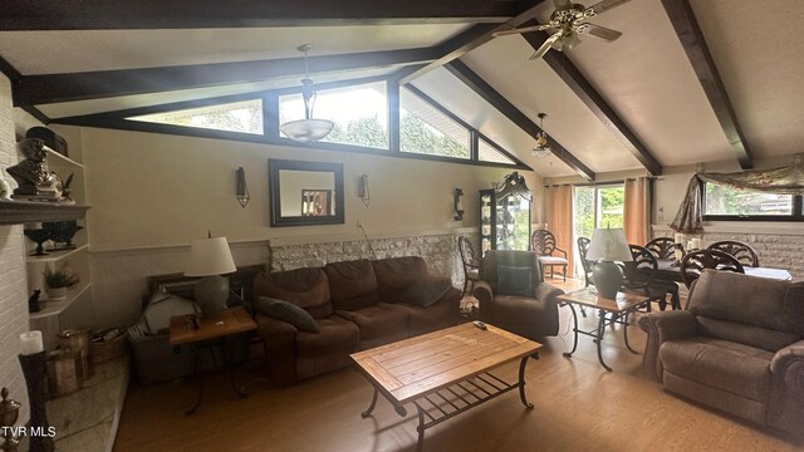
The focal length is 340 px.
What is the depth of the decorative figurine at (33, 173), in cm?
175.9
